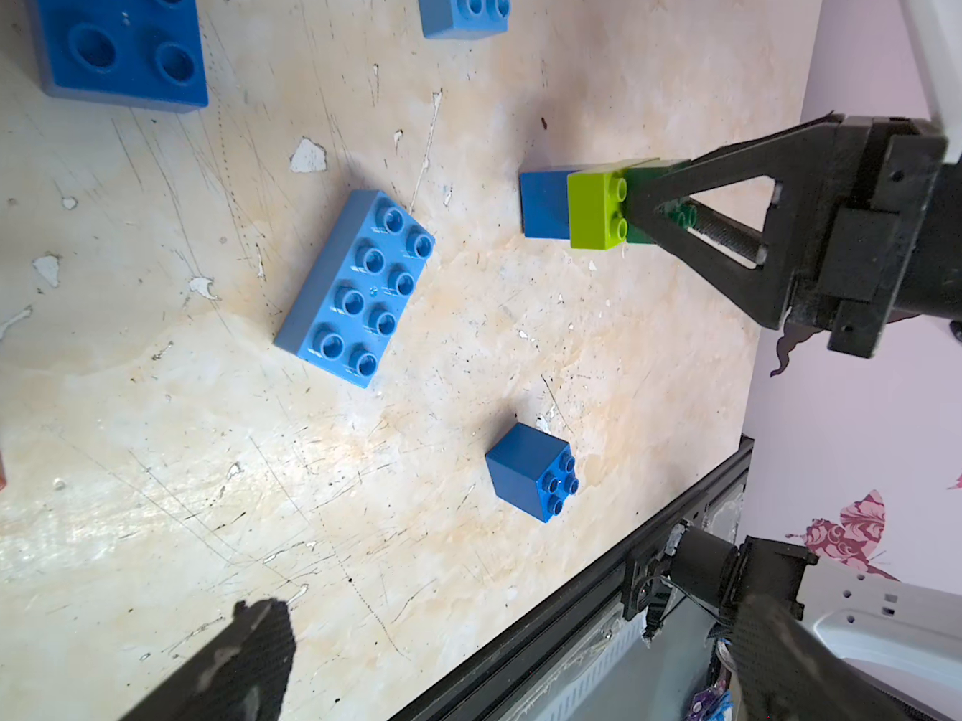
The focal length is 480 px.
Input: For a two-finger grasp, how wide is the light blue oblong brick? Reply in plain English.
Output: Just about 3.6cm.
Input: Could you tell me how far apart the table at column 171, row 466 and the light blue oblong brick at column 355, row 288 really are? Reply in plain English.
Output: Somewhere around 8.1cm.
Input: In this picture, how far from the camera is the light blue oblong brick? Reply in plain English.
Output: That's 17.3cm.
